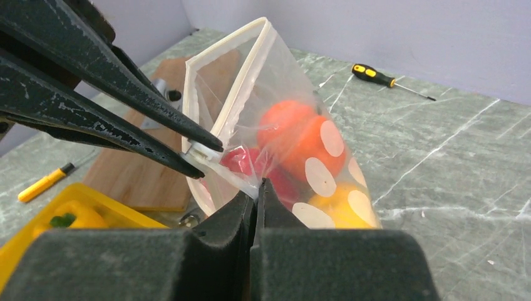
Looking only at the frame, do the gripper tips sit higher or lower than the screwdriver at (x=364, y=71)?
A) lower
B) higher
A
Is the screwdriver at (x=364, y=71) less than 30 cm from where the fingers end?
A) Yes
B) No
B
